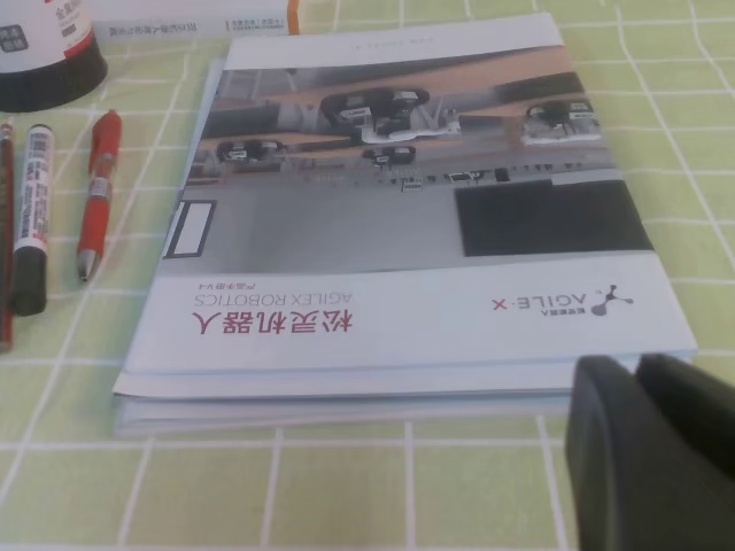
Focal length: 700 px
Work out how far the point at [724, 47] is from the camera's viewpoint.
In camera coordinates, the point at [724, 47] has a depth of 43.8 cm.
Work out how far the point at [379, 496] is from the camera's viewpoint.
In camera coordinates, the point at [379, 496] has a depth of 23.3 cm.
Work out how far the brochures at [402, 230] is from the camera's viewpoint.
In camera coordinates, the brochures at [402, 230] has a depth of 31.1 cm.
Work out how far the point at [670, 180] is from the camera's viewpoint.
In camera coordinates, the point at [670, 180] has a depth of 34.6 cm.
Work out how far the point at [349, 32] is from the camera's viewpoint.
In camera coordinates, the point at [349, 32] has a depth of 46.1 cm.
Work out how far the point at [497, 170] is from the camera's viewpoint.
In camera coordinates, the point at [497, 170] has a depth of 33.7 cm.
